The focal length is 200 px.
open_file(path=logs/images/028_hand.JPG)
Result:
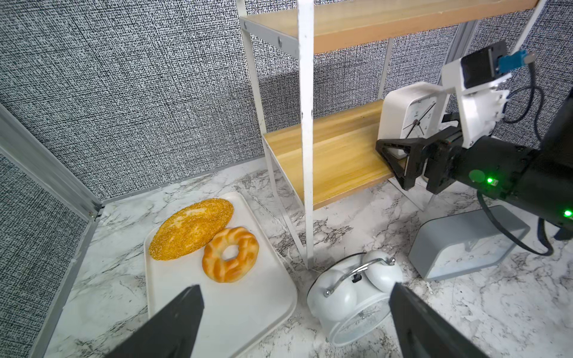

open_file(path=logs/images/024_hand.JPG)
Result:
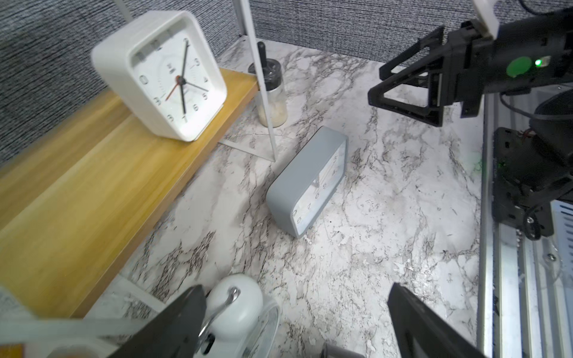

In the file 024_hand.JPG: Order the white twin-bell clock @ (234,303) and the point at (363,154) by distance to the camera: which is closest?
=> white twin-bell clock @ (234,303)
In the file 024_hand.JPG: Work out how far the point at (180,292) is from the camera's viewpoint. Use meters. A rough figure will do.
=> 0.28
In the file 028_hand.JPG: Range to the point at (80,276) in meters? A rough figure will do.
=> 0.38
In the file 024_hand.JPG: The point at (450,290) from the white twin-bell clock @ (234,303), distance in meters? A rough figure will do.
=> 0.28
